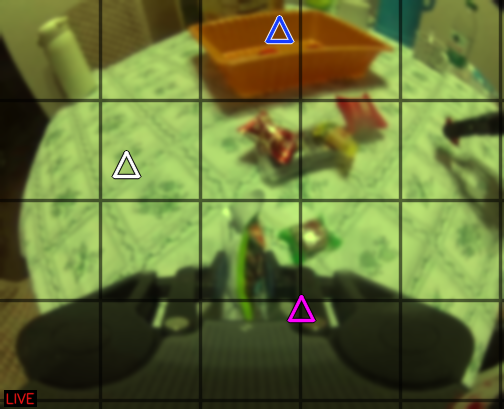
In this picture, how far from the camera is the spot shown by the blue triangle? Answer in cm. 36.4 cm.
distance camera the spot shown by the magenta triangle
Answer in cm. 6.9 cm.
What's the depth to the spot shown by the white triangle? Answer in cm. 24.5 cm.
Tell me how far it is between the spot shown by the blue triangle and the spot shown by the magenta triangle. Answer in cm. 47.0 cm.
